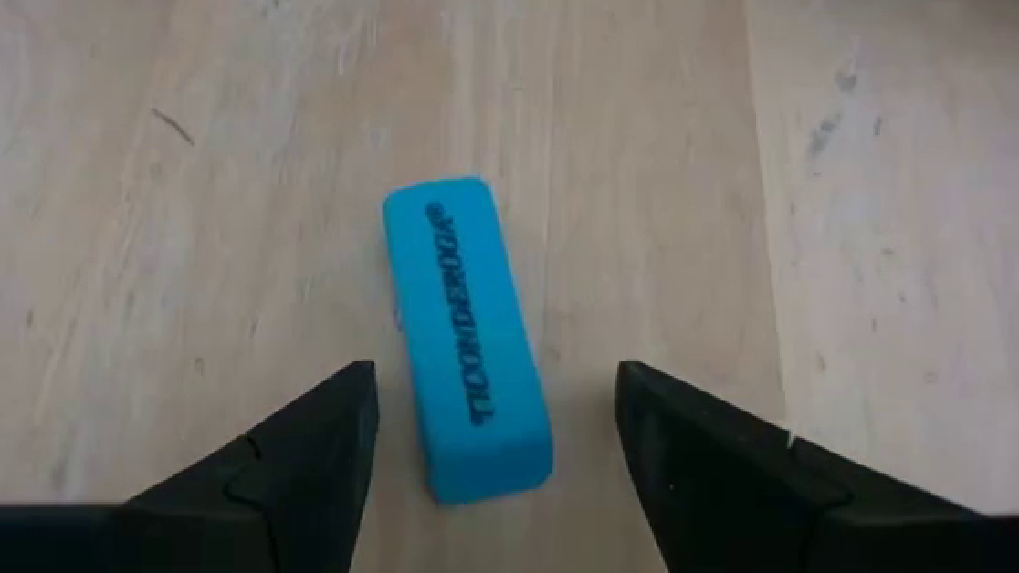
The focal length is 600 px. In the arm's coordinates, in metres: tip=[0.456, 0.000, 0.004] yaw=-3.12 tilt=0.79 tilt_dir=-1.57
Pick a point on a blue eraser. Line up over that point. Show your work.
Blue eraser: pixel (473, 365)
Spot straight below the gripper: (495, 385)
Offset right in the picture: about -0.005 m
Offset up in the picture: about 0.001 m
Picture right, in the arm's axes = (cos(yaw), sin(yaw)) = (cos(-3.12), sin(-3.12)) = (-1.000, -0.022)
Picture up, in the arm's axes = (-sin(yaw), cos(yaw)) = (0.022, -1.000)
Move = offset right * picture right + offset up * picture up = -0.005 * (-1.000, -0.022) + 0.001 * (0.022, -1.000) = (0.005, -0.001) m
New position = tip + move = (0.456, 0.000) + (0.005, -0.001) = (0.461, -0.001) m
Distance to move = sqrt(0.005^2 + (-0.001)^2) = 0.005 m
Lined up to begin with (within 0.02 m)? 0.005 < 0.02, so yes
